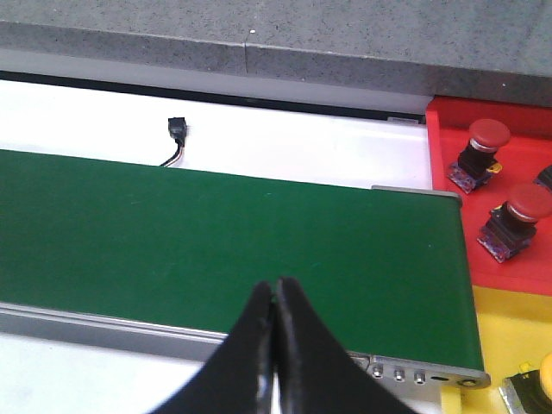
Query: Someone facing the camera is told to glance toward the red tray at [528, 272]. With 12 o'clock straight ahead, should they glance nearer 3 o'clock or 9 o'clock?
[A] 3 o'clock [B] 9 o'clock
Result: B
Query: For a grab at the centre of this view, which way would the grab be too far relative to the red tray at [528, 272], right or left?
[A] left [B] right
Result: A
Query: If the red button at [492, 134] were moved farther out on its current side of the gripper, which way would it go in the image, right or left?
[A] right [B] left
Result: A
